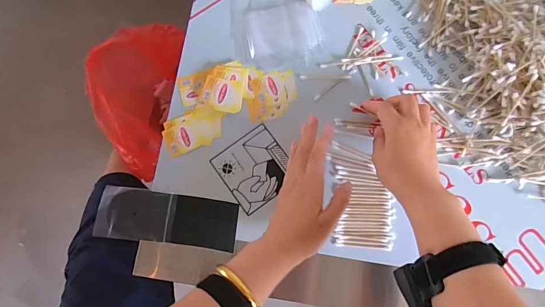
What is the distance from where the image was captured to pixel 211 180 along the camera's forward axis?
0.456 m

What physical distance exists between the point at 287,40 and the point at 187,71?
5.97 inches

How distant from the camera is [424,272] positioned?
1.001 ft

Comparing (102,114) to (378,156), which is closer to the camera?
(378,156)

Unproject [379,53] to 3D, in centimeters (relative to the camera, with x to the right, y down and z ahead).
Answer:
(15.5, -14.4, 47.4)

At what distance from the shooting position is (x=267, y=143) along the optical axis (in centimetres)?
46.3

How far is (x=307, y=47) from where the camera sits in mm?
484

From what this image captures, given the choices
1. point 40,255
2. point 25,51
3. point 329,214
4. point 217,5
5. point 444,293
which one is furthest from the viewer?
point 25,51

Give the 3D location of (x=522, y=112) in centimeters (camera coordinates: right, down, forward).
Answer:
(31.7, -5.2, 41.2)

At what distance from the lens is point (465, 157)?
1.448ft

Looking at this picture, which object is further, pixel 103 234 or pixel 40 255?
pixel 40 255

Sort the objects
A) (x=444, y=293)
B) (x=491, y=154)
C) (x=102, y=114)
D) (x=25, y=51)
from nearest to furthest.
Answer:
(x=444, y=293) → (x=491, y=154) → (x=102, y=114) → (x=25, y=51)

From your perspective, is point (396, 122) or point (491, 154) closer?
point (396, 122)

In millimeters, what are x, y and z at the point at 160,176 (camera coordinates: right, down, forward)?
(-151, 30, 462)

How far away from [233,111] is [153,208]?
0.165 metres

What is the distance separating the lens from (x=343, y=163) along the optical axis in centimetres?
44.8

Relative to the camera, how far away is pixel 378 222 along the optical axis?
43.6cm

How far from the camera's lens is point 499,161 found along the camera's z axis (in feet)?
1.412

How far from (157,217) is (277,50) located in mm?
282

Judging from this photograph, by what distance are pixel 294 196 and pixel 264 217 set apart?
0.238ft

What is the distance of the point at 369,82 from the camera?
465mm

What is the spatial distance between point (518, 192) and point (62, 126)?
3.889ft

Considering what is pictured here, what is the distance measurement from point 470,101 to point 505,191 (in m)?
0.127
